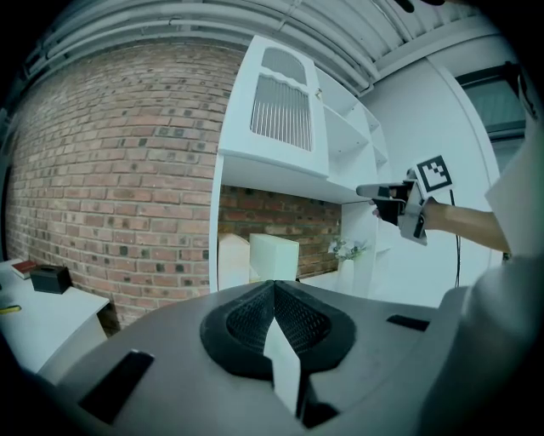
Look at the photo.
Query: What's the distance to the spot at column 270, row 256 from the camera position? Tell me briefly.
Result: Its depth is about 293 mm.
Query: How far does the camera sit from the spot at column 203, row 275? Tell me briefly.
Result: Depth: 487 mm.
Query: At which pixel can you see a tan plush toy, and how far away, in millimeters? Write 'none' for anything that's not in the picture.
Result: none
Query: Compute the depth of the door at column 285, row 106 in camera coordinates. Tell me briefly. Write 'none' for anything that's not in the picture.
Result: It's 300 mm away.
